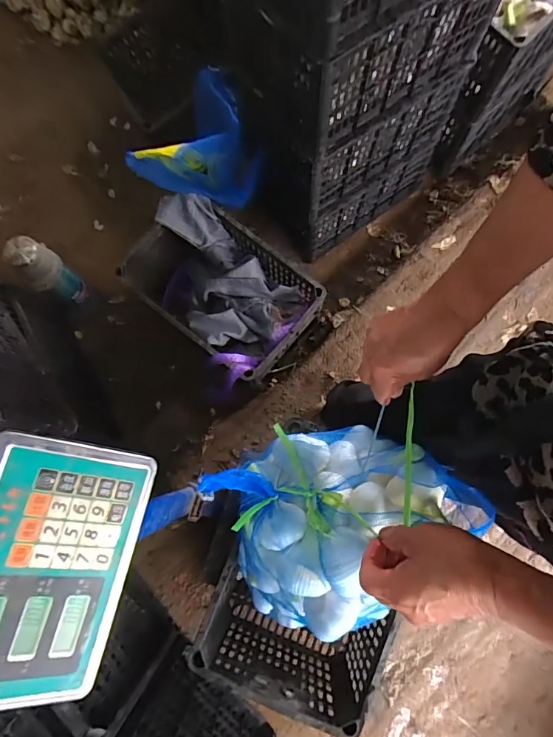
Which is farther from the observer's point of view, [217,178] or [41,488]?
[217,178]

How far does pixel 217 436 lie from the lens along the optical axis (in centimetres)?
112.0

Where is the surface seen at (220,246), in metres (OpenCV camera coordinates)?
(-0.142, -0.315, 1.136)

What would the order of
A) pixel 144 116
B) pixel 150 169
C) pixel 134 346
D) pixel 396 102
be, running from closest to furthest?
1. pixel 396 102
2. pixel 150 169
3. pixel 134 346
4. pixel 144 116

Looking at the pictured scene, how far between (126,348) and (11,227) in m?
0.58

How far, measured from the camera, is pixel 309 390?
110.7 cm

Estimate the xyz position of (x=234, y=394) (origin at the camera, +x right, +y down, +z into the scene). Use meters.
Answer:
(-0.114, 0.076, 1.207)

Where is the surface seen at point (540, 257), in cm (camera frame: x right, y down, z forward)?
(19.9, -8.3, 30.9)

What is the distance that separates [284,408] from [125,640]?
23.22 inches

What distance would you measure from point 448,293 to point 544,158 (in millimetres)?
108

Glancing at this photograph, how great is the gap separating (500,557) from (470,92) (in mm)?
1248

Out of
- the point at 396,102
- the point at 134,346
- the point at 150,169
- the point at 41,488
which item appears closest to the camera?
the point at 41,488

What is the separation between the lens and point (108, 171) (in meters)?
1.45

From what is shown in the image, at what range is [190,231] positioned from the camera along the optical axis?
111.3cm

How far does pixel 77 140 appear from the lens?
4.886 ft

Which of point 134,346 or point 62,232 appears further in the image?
point 62,232

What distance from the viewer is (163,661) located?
2.890ft

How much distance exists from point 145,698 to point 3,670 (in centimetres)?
49.0

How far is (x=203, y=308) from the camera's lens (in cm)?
118.7

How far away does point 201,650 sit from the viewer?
2.246ft

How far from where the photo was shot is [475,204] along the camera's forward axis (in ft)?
4.04

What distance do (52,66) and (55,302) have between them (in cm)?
89.6

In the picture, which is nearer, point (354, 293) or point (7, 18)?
point (354, 293)
